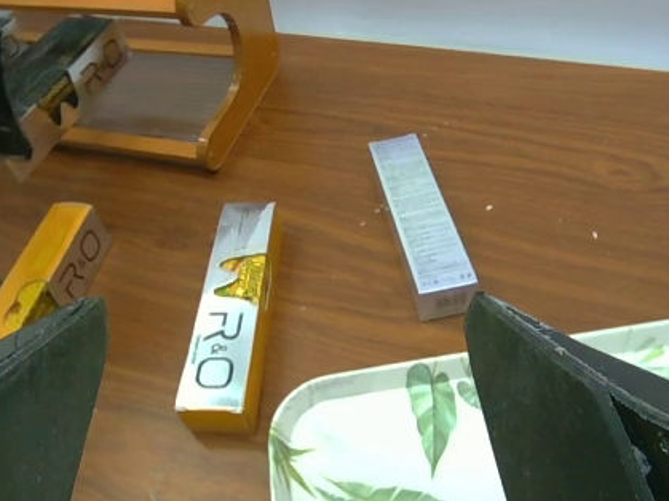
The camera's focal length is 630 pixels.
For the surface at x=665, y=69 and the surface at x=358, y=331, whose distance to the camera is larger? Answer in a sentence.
I'd go with the surface at x=665, y=69.
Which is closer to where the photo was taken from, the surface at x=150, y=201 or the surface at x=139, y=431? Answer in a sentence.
The surface at x=139, y=431 is nearer.
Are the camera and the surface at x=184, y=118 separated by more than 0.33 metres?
Yes.
